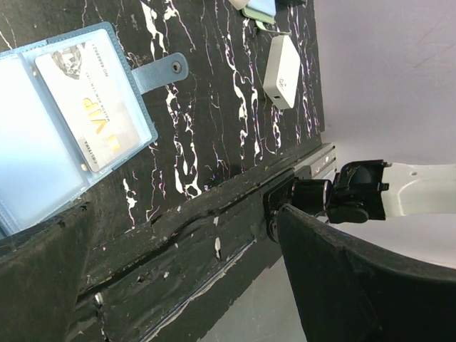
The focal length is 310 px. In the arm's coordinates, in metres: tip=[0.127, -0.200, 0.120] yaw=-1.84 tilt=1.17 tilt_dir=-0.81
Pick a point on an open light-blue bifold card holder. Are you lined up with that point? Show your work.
Open light-blue bifold card holder: pixel (0, 135)
Going straight down, the gripper lands at: (64, 201)
Gap right in the image ~ -0.047 m
Gap up in the image ~ 0.041 m
Image right, in the arm's axes = (cos(yaw), sin(yaw)) = (cos(-1.84), sin(-1.84)) = (-0.266, -0.964)
Image up, in the arm's axes = (-sin(yaw), cos(yaw)) = (0.964, -0.266)
Move = gap right * image right + gap up * image up = -0.047 * (-0.266, -0.964) + 0.041 * (0.964, -0.266) = (0.052, 0.034) m
Goal = tip + move = (0.127, -0.200) + (0.052, 0.034) = (0.179, -0.166) m
Distance to move = sqrt(0.052**2 + 0.034**2) = 0.062 m
Lined up (within 0.02 m)? 0.062 >= 0.02, so no
